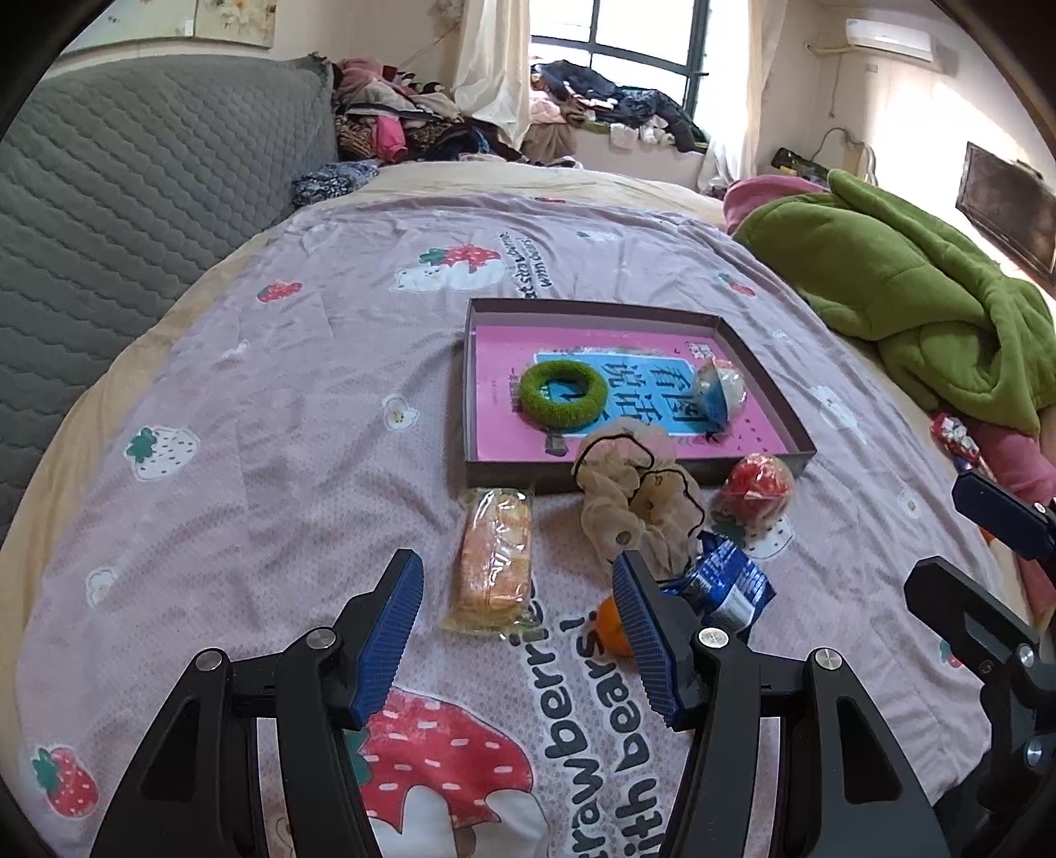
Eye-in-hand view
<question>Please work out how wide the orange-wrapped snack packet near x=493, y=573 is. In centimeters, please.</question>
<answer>Probably around 4.0 cm.</answer>
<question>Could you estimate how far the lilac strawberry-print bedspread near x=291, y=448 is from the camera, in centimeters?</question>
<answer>About 27.8 cm.</answer>
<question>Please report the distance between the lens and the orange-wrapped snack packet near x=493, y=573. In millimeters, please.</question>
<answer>Roughly 216 mm.</answer>
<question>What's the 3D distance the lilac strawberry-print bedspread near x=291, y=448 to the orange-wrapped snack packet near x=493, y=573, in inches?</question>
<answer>Roughly 7.3 in in a straight line.</answer>
